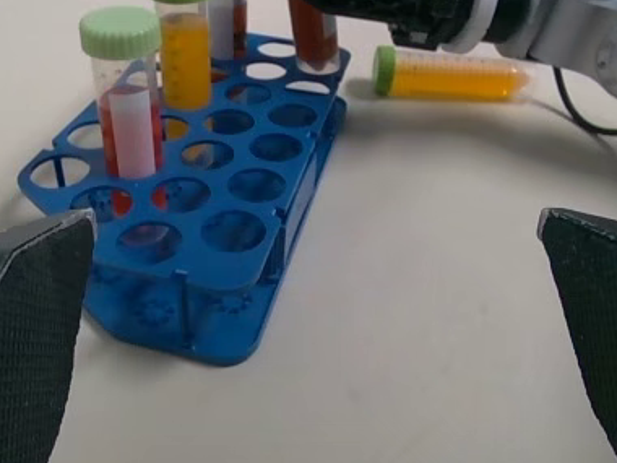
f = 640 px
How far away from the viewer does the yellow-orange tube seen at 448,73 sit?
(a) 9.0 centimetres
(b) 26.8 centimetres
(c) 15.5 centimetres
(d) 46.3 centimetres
d
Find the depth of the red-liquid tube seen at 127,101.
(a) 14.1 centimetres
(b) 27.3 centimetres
b
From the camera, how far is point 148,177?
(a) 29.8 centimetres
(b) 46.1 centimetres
a
